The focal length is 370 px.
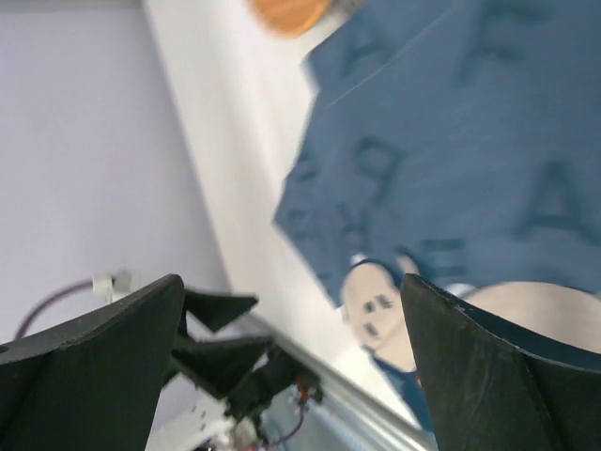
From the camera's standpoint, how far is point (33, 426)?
6.5cm

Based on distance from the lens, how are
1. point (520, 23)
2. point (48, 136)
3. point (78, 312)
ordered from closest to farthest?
point (520, 23)
point (48, 136)
point (78, 312)

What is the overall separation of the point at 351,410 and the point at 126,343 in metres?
0.586

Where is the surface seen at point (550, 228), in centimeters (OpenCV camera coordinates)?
(16.8, 0.0, 24.5)

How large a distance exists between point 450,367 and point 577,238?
0.191 metres

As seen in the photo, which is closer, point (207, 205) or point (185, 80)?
point (185, 80)

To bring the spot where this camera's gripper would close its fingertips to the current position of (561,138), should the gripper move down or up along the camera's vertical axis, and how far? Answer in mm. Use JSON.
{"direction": "up", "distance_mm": 75}

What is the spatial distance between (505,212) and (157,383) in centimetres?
25.4

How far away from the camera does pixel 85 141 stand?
732mm

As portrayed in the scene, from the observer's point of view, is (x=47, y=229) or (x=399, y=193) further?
(x=47, y=229)

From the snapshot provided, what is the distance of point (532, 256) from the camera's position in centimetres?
26.2

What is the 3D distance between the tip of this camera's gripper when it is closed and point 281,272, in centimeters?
50.6

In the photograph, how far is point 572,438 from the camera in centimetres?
6.1

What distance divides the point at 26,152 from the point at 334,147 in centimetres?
61.9

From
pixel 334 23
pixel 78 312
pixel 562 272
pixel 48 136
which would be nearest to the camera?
pixel 562 272

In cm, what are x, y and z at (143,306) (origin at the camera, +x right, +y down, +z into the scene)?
(-4.7, 2.3, 10.9)

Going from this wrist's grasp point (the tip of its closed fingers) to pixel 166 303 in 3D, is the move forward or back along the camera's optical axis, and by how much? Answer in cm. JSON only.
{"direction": "back", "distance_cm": 2.0}

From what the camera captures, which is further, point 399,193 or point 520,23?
point 399,193

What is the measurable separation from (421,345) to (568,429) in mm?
66

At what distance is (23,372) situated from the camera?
6.2cm

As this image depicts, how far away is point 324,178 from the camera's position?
0.443 meters

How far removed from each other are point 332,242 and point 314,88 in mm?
189

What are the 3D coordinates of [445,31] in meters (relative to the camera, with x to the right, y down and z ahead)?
(0.103, -0.140, 0.259)

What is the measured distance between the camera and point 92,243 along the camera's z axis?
77.3 centimetres

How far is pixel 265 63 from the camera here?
46.7cm

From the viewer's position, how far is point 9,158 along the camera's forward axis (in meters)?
0.671

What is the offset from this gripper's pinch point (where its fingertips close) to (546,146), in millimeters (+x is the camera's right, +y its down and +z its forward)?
(159, -72, 81)
